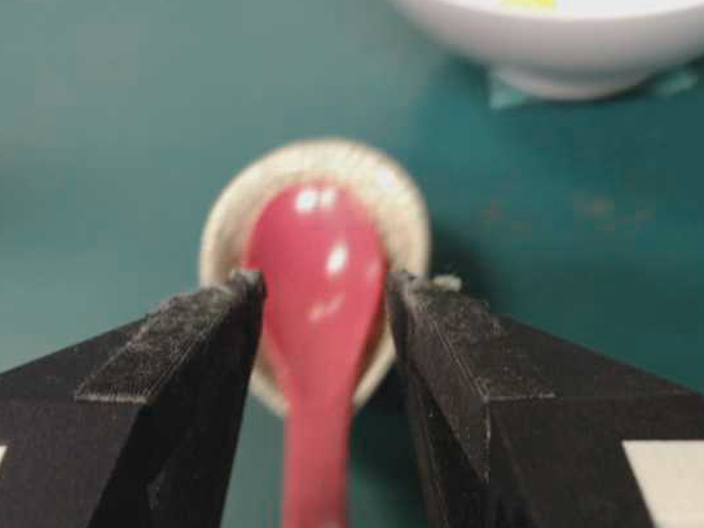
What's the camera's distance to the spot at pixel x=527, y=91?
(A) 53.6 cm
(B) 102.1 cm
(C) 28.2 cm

C

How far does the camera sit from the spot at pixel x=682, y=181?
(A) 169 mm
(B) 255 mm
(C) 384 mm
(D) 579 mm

B

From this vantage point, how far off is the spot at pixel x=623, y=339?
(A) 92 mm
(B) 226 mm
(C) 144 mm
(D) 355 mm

B

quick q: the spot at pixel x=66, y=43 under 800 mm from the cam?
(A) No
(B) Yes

B

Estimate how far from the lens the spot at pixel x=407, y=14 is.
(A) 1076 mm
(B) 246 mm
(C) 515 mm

B

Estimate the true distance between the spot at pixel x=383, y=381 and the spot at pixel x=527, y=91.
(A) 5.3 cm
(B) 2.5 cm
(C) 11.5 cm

C

